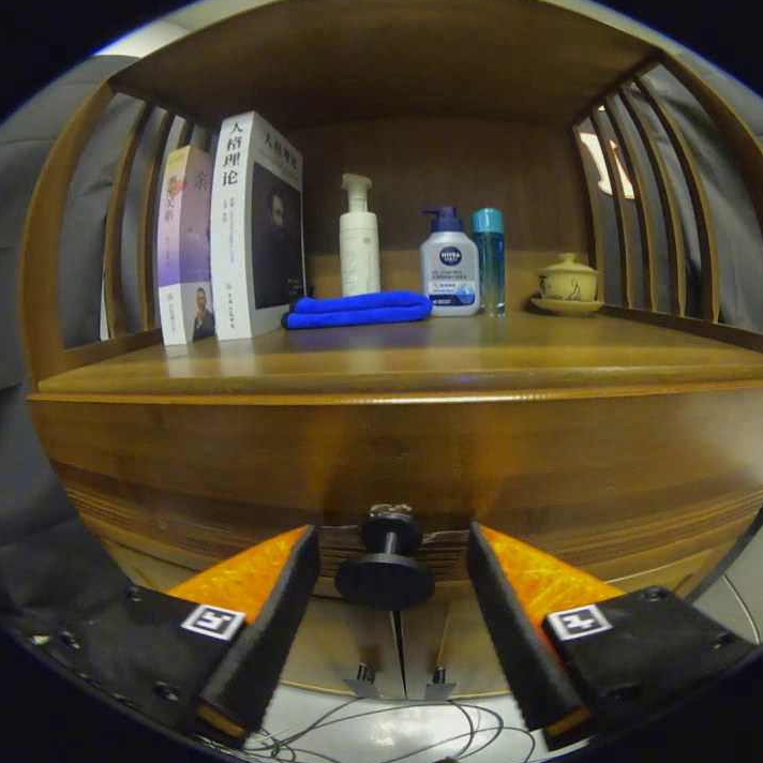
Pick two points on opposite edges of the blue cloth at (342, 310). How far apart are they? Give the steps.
True span ≈ 13.1 cm
Edges: (289, 314), (431, 304)
Span in the image = √((431 - 289)² + (314 - 304)²) = 142 px
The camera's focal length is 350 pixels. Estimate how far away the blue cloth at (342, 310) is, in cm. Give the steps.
Distance from the camera = focal length · true span / span in the image = 350 · 13.1 / 142 = 32.3 cm
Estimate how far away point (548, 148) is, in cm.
36.3
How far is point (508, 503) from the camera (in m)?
0.147
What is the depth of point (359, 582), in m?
0.115
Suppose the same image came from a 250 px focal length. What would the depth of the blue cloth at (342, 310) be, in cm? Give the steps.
Distance from the camera = focal length · true span / span in the image = 250 · 13.1 / 142 = 23.1 cm
